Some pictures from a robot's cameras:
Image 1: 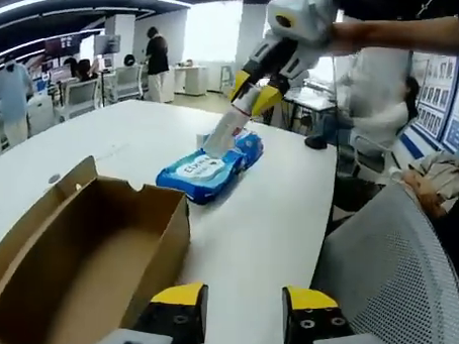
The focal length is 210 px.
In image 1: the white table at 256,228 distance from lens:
0.34 metres
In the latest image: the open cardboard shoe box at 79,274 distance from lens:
0.22 metres
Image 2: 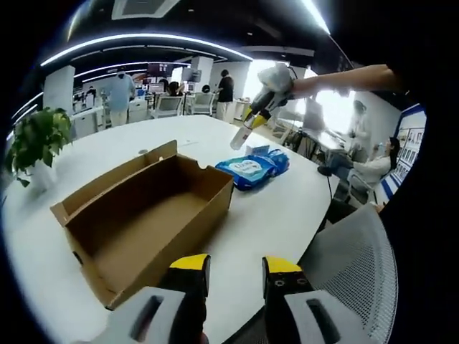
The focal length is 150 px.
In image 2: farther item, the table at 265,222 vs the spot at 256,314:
the table at 265,222
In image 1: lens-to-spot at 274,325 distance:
0.20 metres
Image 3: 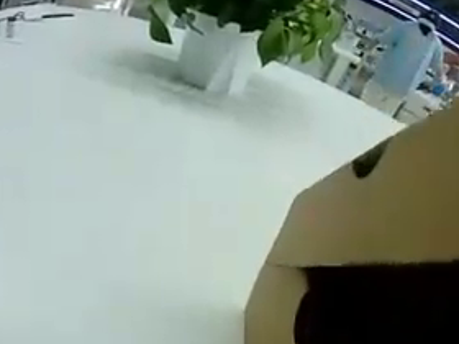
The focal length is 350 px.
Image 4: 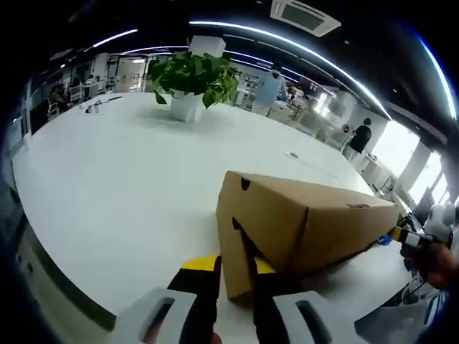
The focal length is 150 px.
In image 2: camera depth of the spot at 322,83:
0.29 metres
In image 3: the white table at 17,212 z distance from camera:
0.24 metres
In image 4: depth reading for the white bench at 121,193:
0.22 metres
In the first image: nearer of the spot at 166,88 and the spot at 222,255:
the spot at 222,255
